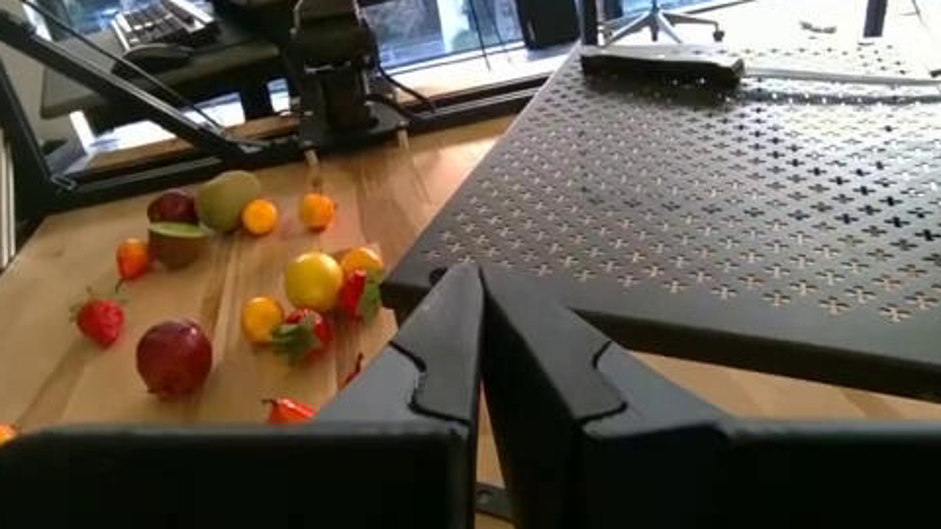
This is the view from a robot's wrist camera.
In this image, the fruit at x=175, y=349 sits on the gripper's left.
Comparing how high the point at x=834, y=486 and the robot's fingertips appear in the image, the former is lower.
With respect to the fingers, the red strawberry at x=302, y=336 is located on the left.
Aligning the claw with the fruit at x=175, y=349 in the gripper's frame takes 6.7 inches left and 7.3 inches down.
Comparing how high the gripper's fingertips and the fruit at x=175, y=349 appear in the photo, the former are higher.
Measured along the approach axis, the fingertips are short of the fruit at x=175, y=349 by 9.4 inches.
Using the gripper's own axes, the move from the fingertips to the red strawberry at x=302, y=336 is 3.7 inches left, 7.4 inches down and 10.2 inches forward.
